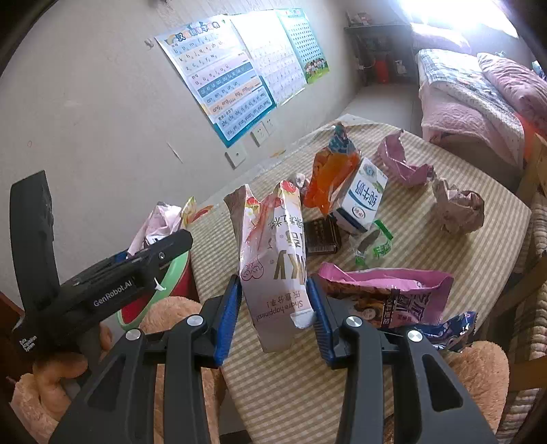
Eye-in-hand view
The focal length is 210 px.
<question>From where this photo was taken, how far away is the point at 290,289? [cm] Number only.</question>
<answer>9.4</answer>
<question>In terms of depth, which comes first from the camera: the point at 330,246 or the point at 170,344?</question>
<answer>point at 170,344</answer>
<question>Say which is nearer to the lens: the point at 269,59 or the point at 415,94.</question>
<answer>point at 269,59</answer>
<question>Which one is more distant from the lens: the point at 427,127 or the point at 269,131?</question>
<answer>point at 269,131</answer>
